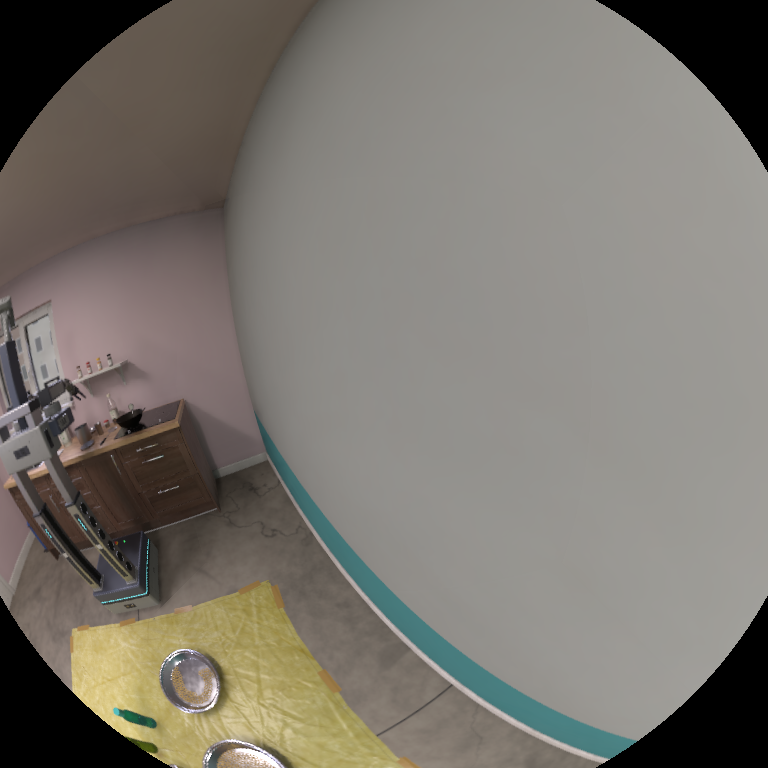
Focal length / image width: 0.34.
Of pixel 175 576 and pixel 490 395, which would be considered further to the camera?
pixel 175 576

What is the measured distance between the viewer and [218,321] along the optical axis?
2.023 metres

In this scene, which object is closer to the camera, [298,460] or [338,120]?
[338,120]

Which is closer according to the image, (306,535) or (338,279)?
(338,279)

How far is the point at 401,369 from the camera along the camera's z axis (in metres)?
0.361

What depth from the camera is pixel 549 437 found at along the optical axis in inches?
8.21

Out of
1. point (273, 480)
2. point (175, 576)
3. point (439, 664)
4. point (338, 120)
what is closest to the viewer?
point (338, 120)

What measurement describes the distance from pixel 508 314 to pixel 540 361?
0.166ft

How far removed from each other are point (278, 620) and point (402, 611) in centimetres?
85.6

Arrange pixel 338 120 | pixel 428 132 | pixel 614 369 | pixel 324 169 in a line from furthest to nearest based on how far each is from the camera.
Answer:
pixel 324 169 → pixel 338 120 → pixel 428 132 → pixel 614 369

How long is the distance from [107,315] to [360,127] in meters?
2.580

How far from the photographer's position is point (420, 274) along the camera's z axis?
28.3 centimetres

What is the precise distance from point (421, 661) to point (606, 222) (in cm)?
158.2

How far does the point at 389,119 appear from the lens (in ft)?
0.733

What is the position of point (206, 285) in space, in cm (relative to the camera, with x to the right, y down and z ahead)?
(-158.1, -87.7, 187.0)

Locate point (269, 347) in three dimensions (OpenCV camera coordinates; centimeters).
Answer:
(-47.1, -15.0, 101.1)

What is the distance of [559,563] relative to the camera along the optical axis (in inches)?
8.32

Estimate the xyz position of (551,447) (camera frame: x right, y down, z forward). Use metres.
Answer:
(0.157, 0.059, 0.208)

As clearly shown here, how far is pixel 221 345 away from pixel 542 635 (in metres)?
2.663

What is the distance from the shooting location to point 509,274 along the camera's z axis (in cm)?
20.0

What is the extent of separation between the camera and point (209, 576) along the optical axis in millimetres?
1178

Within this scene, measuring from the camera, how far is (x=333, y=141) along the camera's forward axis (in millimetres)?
323

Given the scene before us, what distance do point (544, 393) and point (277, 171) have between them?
84.4 centimetres
